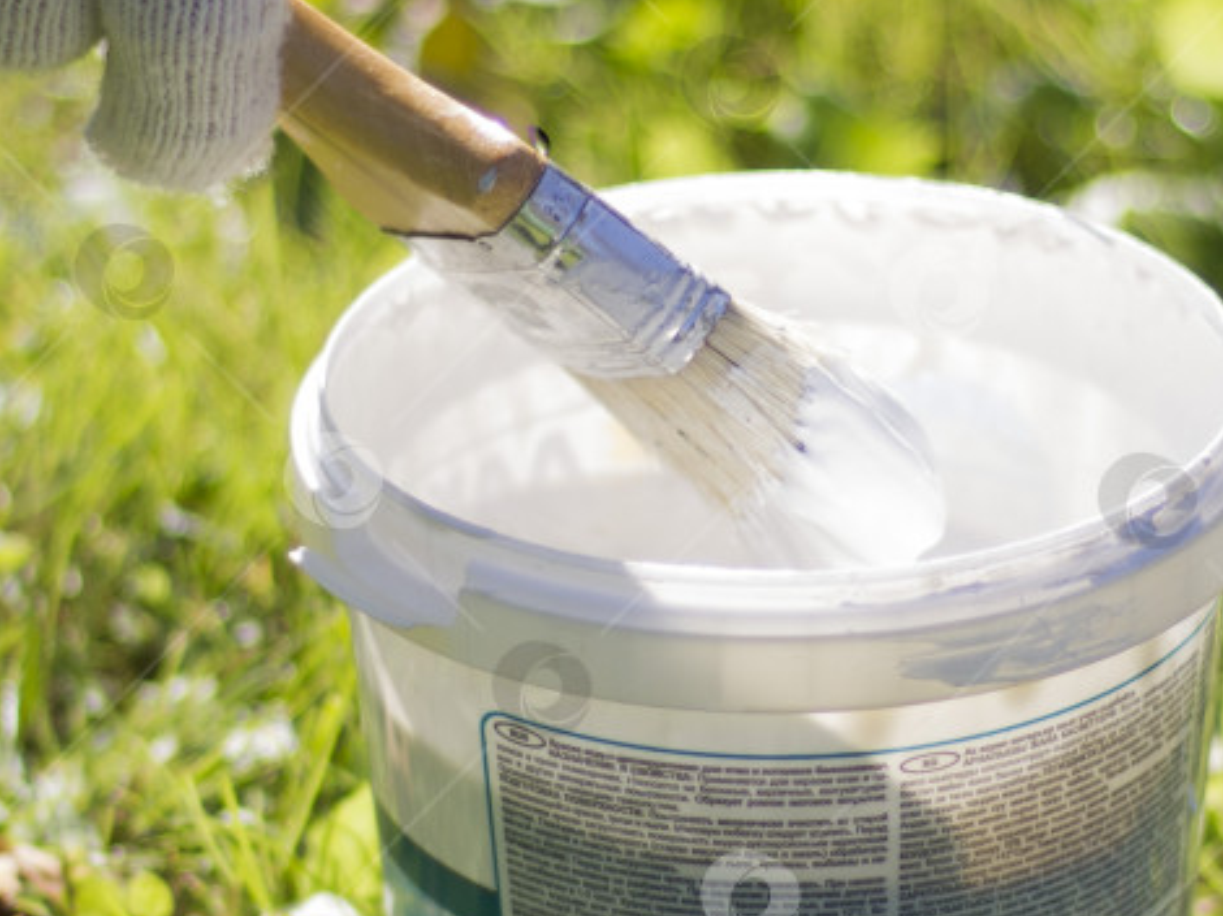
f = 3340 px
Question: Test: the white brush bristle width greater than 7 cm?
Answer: nope

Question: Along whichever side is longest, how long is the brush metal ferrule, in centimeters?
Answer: ~4.7 cm

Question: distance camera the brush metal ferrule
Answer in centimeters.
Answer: ~49.7 cm

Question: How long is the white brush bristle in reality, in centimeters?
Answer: ~6.0 cm

